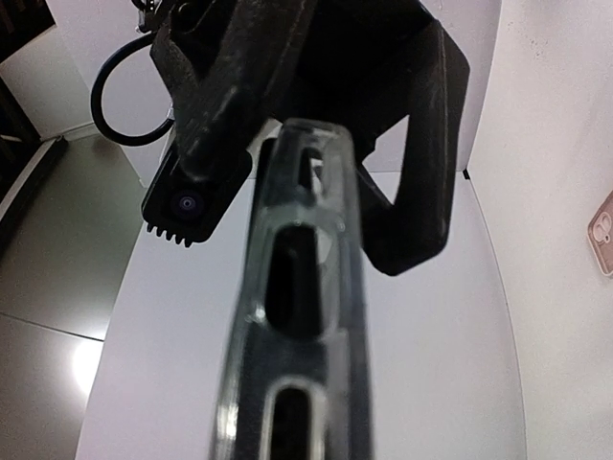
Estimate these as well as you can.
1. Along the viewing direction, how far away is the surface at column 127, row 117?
Approximately 75.3 centimetres.
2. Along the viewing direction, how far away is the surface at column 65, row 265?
Approximately 89.0 centimetres.
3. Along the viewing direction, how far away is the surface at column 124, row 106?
Approximately 72.7 centimetres.
